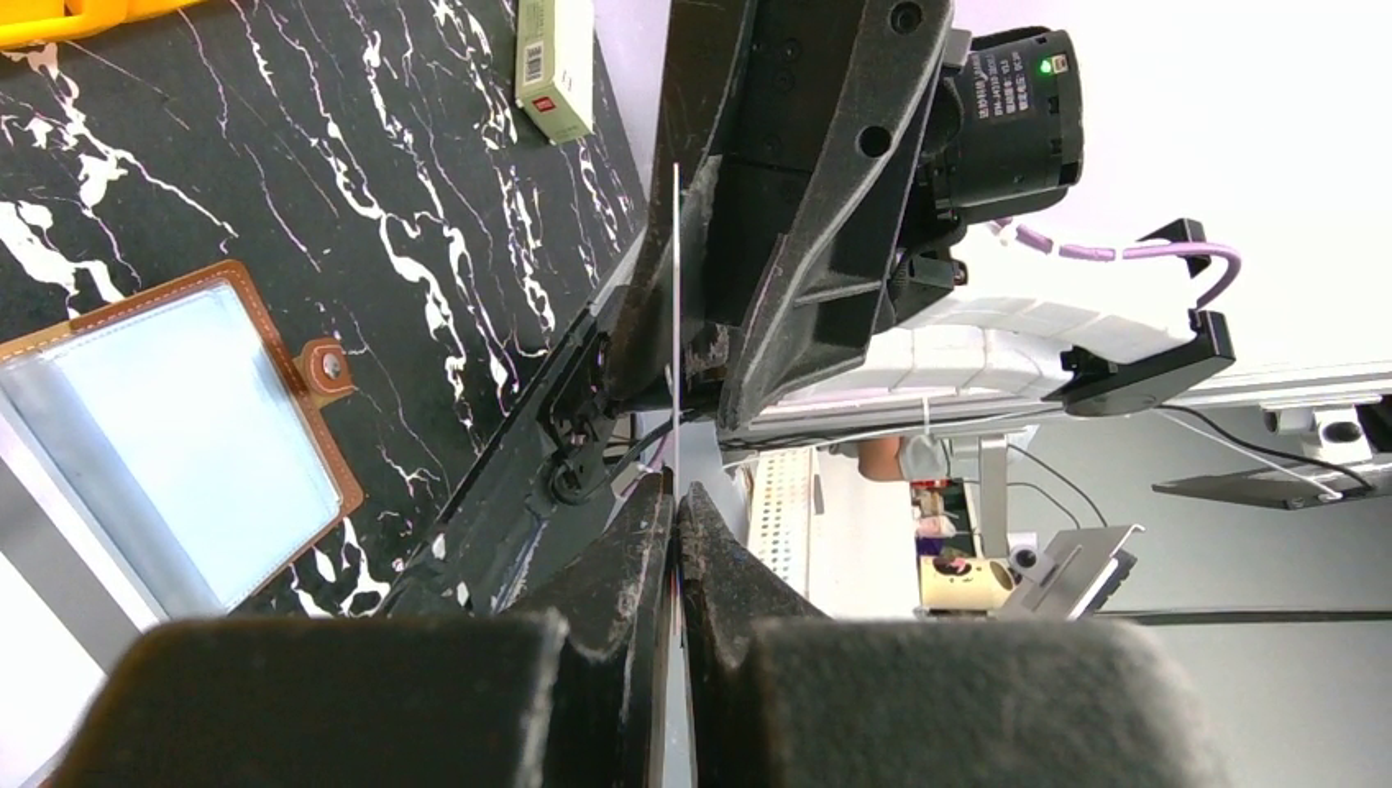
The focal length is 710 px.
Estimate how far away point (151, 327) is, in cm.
21.6
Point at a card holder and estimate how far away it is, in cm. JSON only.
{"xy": [161, 394], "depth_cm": 21.6}
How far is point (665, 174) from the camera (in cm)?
17.9
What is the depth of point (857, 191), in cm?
17.1
